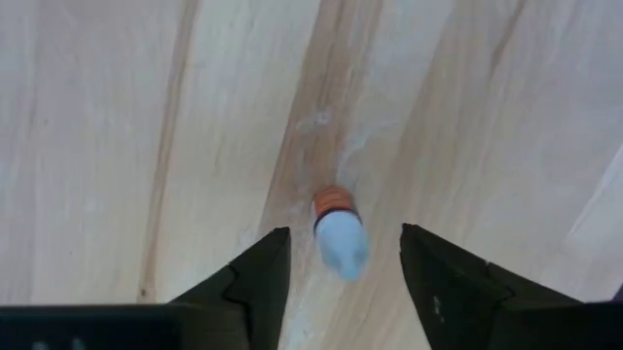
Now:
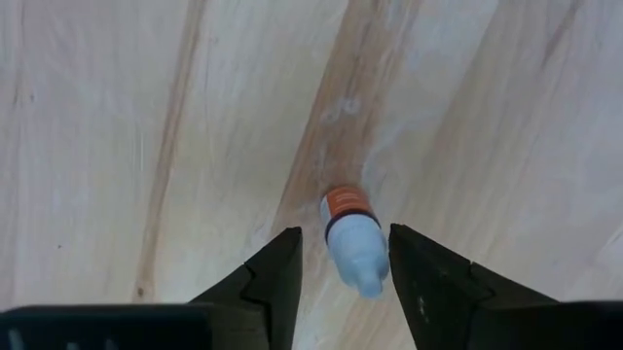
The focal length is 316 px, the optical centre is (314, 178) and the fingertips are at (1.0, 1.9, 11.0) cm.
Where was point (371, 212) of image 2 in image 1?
[352, 209]
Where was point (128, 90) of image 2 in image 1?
[127, 108]
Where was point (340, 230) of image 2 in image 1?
[325, 227]
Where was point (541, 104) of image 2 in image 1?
[494, 108]
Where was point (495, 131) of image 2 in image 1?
[455, 134]
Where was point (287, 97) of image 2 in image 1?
[266, 112]
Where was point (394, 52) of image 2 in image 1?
[357, 69]
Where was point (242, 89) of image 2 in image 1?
[226, 107]
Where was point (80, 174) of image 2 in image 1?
[87, 184]
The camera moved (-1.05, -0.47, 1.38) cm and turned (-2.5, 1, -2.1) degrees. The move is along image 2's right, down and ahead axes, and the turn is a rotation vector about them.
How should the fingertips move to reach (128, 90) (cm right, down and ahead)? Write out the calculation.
Match in image 1: (127, 108)
Lens distortion: small
With the camera's turn undone = (127, 108) rotated by (2.5, -1, 2.1) degrees = (120, 85)
Shift in x = 120 − 128 = -8 px, too small to triangulate
Estimated depth ≈ 10.4 cm
Right of the camera = (x − centre x) × depth / focal length = (128 − 314) × 10.4 / 316 = -6.1 cm
Down from the camera = (y − centre y) × depth / focal length = (90 − 178) × 10.4 / 316 = -2.9 cm
From the fingertips = (right, down, depth) − fingertips = (-6.1, -2.9, 10.4) − (1.0, 1.9, 11.0) = (-7.1, -4.8, -0.6) cm
Would closing now pinch that exact spot? no
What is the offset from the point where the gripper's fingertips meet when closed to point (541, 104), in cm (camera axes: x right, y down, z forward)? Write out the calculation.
Match in image 1: (494, 108)
Lens distortion: small
With the camera's turn undone = (494, 108) rotated by (2.5, -1, 2.1) degrees = (491, 101)
Shift in x = 491 − 541 = -50 px
Pixels from centre = 491 − 314 = 177 px
Depth = (focal length × move right − pixels from centre × move ahead) / shift = (316 × (-1.05) − 177 × 1.38) / (-50) = (-331.8 − 244.26) / (-50) = -576.06 / (-50) = 11.5 cm
Right of the camera = (x − centre x) × depth / focal length = (541 − 314) × 11.5 / 316 = 8.3 cm
Down from the camera = (y − centre y) × depth / focal length = (104 − 178) × 11.5 / 316 = -2.7 cm
From the fingertips = (right, down, depth) − fingertips = (8.3, -2.7, 11.5) − (1.0, 1.9, 11.0) = (7.3, -4.6, 0.5) cm
Would closing now pinch that exact spot? no
